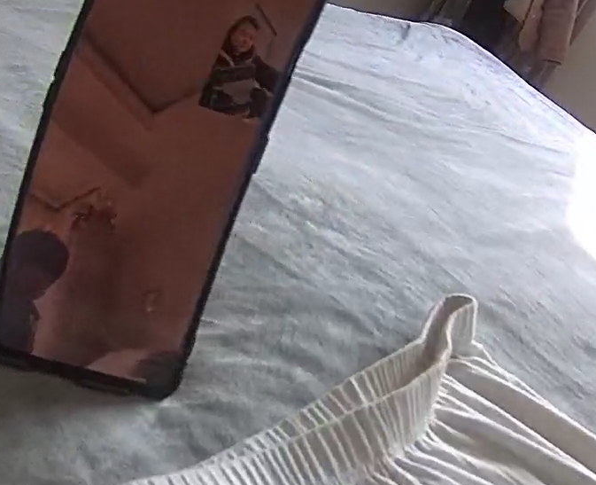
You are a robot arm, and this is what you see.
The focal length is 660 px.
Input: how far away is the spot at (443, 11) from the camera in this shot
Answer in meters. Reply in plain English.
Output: From the lens, the spot at (443, 11) is about 2.50 m away.
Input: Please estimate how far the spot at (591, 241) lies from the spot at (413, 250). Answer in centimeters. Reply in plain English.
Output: The 3D distance between the spot at (591, 241) and the spot at (413, 250) comes to 30 cm.
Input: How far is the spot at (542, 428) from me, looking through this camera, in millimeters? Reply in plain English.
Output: Seen from the camera, the spot at (542, 428) lies at a depth of 304 mm.
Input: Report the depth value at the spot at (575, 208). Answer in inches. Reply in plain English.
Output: The camera is separated from the spot at (575, 208) by 28 in.
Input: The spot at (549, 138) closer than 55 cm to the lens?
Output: no
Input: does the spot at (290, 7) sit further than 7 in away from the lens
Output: yes
